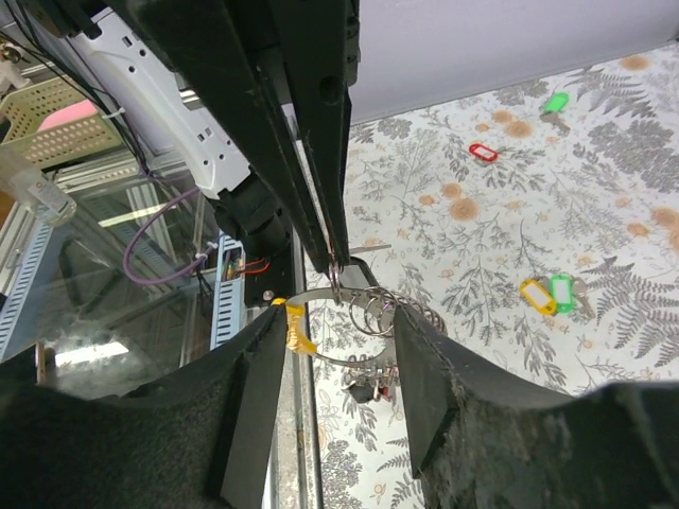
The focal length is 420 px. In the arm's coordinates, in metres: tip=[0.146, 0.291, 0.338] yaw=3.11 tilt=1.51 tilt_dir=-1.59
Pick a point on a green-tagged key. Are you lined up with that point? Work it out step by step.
Green-tagged key: pixel (559, 283)
Where the gripper would land, going straight down: (418, 471)
Gap right in the image ≈ 0.184 m
Gap up in the image ≈ 0.191 m
Image right, in the arm's axes = (cos(yaw), sin(yaw)) = (cos(3.11), sin(3.11)) = (-1.000, 0.032)
Image up, in the arm's axes = (-sin(yaw), cos(yaw)) = (-0.032, -1.000)
Move = gap right · image right + gap up · image up = 0.184 · (-1.000, 0.032) + 0.191 · (-0.032, -1.000) = (-0.190, -0.185) m
New position = tip + move = (0.146, 0.291) + (-0.190, -0.185) = (-0.044, 0.106) m
Distance to move = √((-0.190)² + (-0.185)²) = 0.265 m
Lined up (within 0.02 m)? 0.265 ≥ 0.02, so no
